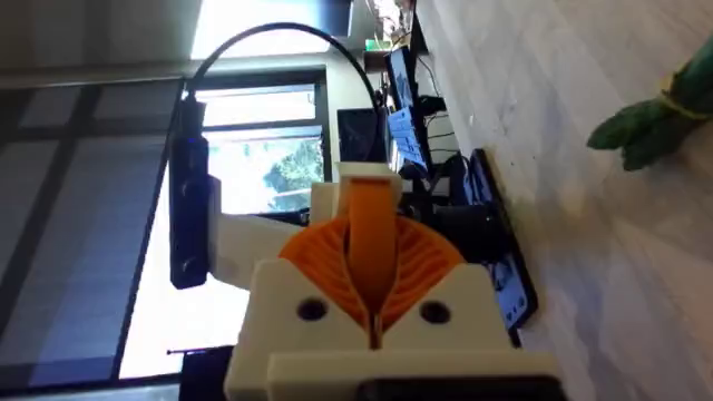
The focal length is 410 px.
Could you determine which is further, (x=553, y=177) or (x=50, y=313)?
(x=50, y=313)

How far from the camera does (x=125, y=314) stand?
2.190m

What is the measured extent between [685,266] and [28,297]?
286.7 centimetres

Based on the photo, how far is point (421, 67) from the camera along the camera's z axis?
0.761 meters

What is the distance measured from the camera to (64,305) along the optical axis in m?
2.200

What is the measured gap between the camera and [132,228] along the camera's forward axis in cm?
250.2

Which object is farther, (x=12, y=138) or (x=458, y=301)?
(x=12, y=138)

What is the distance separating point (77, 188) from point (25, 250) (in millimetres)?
468

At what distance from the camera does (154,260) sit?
7.997ft

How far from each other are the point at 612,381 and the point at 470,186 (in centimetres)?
25.4

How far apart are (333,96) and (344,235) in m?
2.998

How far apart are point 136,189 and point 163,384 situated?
1287 millimetres

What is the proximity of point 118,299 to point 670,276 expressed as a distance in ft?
8.445

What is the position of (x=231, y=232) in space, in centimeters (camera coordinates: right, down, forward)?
(-10.9, 3.1, 34.1)

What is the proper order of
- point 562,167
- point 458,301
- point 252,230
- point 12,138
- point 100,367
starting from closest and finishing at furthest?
point 458,301, point 562,167, point 252,230, point 100,367, point 12,138

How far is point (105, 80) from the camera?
3.154 meters

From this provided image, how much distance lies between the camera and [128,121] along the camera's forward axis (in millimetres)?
3004

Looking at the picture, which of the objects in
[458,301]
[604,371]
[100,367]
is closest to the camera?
[458,301]

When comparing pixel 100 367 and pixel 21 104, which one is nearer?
pixel 100 367

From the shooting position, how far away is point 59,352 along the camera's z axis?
206.1cm

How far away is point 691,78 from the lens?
16.7 cm

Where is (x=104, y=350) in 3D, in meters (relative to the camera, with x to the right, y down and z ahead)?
(-1.315, 0.797, 2.080)

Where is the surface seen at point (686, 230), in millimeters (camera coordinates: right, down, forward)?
(161, 17, 201)
